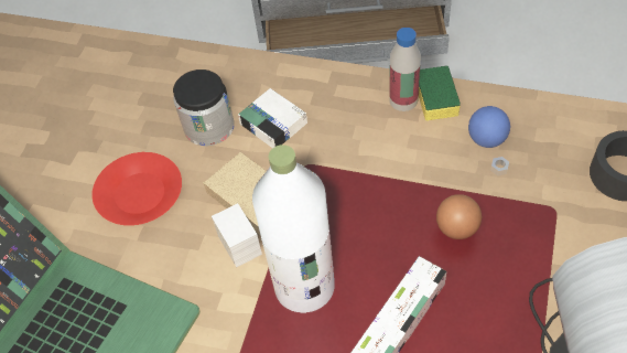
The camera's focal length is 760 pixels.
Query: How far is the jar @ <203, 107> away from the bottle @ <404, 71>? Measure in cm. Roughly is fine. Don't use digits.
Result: thirty-two centimetres
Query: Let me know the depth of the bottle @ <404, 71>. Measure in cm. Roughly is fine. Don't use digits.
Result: one hundred twenty centimetres
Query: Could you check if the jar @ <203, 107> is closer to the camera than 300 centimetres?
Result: yes
